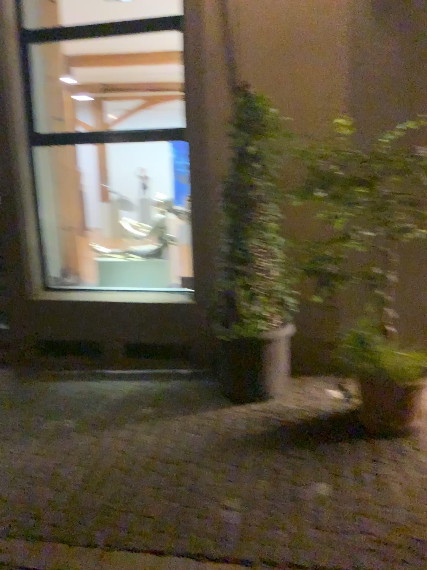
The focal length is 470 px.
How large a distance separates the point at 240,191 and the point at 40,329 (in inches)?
89.9

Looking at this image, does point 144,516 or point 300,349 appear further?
point 300,349

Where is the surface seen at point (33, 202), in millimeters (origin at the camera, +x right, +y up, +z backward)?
(-1571, 667, -4156)

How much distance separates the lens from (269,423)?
121 inches

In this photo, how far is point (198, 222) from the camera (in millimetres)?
3688

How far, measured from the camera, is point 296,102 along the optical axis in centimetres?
356

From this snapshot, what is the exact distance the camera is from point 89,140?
394 cm

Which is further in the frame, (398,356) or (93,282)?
(93,282)

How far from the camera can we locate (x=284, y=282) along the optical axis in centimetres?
319

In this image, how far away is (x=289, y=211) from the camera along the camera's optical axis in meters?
3.57

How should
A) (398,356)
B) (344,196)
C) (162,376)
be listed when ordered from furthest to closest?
(162,376) > (398,356) > (344,196)

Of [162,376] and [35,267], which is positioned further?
[35,267]

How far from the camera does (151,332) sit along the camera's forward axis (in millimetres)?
4164

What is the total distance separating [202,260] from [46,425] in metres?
1.63

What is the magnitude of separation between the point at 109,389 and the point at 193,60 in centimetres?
261

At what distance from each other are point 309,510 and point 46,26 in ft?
13.6

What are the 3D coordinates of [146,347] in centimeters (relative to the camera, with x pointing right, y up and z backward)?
(-59, -61, -422)

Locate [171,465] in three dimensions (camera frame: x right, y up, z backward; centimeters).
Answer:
(-24, -106, -270)

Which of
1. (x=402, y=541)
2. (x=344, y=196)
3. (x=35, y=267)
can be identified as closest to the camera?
(x=402, y=541)

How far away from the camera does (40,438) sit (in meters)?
3.07

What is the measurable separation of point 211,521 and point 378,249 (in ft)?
7.11

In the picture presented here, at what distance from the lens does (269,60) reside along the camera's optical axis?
3512 millimetres

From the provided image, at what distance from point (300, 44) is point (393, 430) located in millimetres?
2712
